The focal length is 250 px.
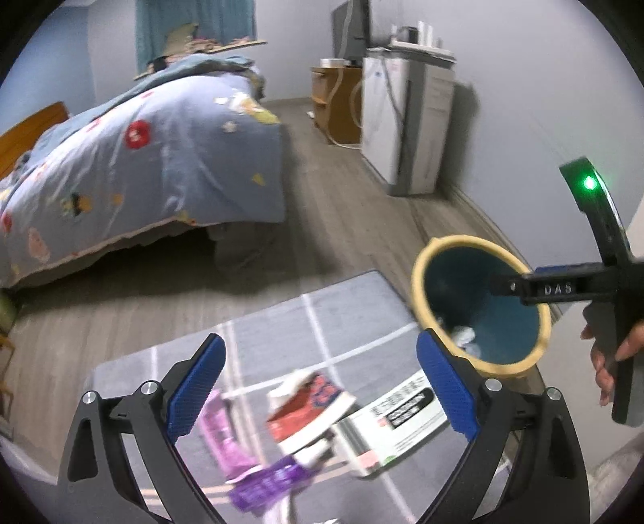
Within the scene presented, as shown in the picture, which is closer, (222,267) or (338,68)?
(222,267)

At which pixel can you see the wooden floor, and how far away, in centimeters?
[354,226], 84.6 centimeters

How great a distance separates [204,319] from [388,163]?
0.869 meters

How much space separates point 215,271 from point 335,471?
0.648m

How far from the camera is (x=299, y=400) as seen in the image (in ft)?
0.799

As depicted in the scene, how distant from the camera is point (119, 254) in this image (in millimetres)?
776

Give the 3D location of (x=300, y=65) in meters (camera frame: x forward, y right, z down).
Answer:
(2.226, -0.256, -2.381)

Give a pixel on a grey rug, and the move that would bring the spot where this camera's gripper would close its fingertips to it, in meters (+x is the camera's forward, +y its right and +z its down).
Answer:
[282,323], offset (0.203, -0.055, 0.044)

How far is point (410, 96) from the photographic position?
0.674 meters

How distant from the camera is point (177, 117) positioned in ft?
1.368

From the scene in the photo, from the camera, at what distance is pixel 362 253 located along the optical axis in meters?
0.752

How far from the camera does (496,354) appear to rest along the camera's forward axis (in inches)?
15.92

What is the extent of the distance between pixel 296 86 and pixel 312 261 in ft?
9.082

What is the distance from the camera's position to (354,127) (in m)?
1.334

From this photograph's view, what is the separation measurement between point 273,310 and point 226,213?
315 mm

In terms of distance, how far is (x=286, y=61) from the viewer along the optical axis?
215.1cm

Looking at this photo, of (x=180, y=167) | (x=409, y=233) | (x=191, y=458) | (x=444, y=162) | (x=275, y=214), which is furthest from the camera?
(x=444, y=162)

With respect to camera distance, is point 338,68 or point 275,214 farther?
point 338,68

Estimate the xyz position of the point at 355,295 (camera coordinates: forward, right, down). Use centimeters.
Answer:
(35.9, 4.9, 4.3)
